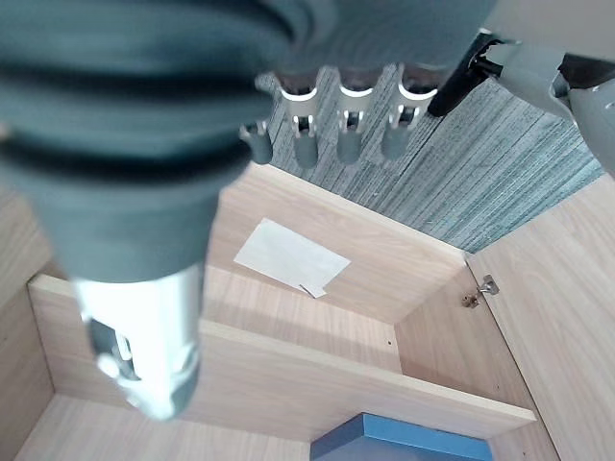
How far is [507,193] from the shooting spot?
2.395 ft

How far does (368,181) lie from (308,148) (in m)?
0.604

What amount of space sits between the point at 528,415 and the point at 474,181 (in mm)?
492

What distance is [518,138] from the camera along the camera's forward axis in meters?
0.650

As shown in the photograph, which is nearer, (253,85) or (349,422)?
(253,85)

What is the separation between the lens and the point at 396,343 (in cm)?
72.2

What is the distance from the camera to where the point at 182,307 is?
0.296ft

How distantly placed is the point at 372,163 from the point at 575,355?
19.85 inches

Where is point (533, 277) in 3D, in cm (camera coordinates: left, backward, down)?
(-42.2, -53.7, 5.5)

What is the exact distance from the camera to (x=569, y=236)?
20.47 inches

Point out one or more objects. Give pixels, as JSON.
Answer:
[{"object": "white sheet", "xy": [292, 257]}]

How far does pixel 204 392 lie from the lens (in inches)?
16.63

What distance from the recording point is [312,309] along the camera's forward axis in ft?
2.252

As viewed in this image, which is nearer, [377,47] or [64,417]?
[377,47]

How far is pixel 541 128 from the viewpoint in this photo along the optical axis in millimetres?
627

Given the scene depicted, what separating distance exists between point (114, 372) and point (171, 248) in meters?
0.071

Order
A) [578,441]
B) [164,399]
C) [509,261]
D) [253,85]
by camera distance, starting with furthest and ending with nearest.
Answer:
[509,261], [578,441], [164,399], [253,85]

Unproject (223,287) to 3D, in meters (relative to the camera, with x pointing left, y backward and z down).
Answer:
(0.146, -0.631, 0.087)
